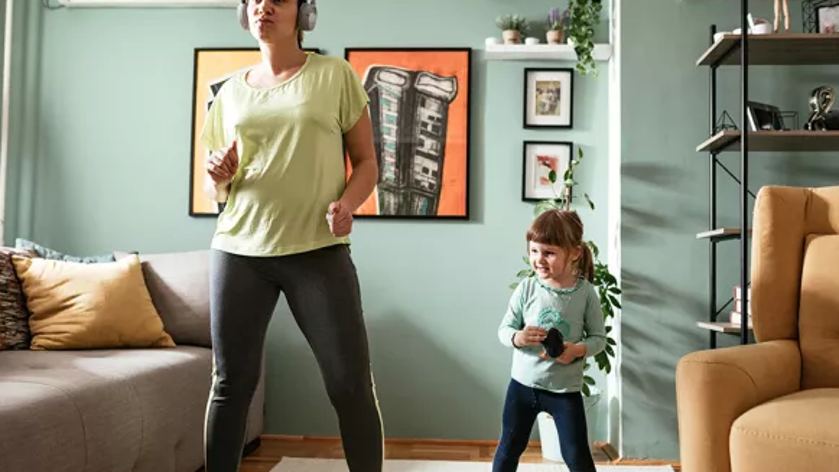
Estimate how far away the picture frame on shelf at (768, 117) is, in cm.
256.1
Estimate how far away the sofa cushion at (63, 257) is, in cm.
261.1
